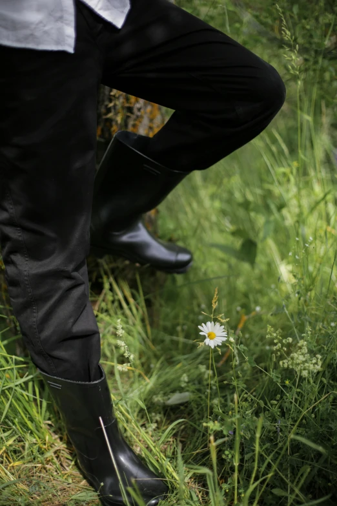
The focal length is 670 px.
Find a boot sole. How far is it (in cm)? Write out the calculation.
Position in the image: (135, 260)
Edges: (90, 250), (186, 271)
Size in the image = √((186 − 90)² + (271 − 250)²) = 98 px
True size ≈ 24.4 cm
Depth = focal length × true size ÷ size in the image = 670 × 24.4 ÷ 98 = 166.8 cm
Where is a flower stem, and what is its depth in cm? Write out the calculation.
Position in the image: (208, 398)
Edges: (207, 447), (210, 347)
Size in the image = √((210 − 207)² + (447 − 347)²) = 100 px
True size ≈ 20.1 cm
Depth = focal length × true size ÷ size in the image = 670 × 20.1 ÷ 100 = 134.7 cm
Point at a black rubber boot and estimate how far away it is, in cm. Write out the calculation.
Position in the image: (132, 201)
Edges: (117, 132), (144, 263)
Size in the image = √((144 − 117)² + (263 − 132)²) = 134 px
True size ≈ 30.8 cm
Depth = focal length × true size ÷ size in the image = 670 × 30.8 ÷ 134 = 154.0 cm
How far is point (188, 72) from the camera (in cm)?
129.3
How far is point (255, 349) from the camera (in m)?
1.642
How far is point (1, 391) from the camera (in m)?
1.472
